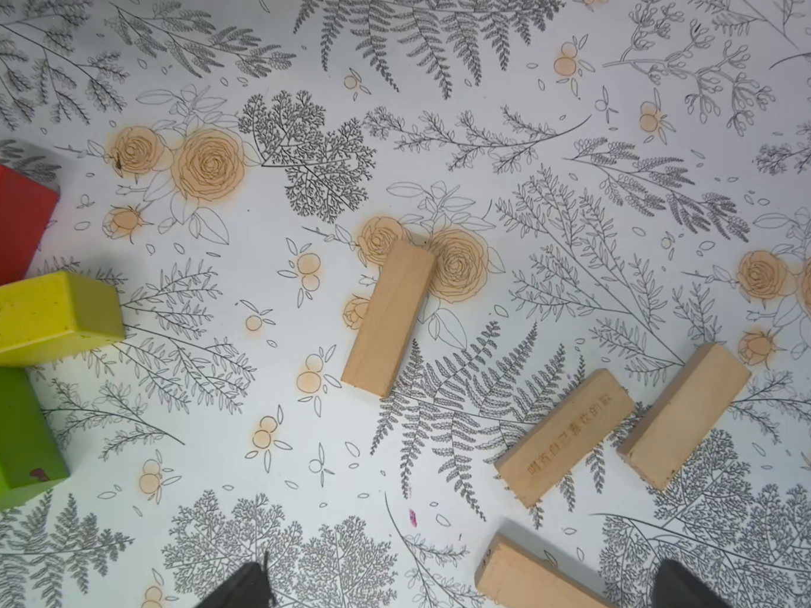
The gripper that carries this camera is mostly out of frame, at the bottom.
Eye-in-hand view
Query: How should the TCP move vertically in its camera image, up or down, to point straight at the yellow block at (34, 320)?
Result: up
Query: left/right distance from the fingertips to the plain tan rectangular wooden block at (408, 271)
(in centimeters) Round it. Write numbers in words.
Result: left by three centimetres
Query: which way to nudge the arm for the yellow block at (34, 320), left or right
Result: left
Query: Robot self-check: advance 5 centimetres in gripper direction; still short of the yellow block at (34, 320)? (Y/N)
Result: Y
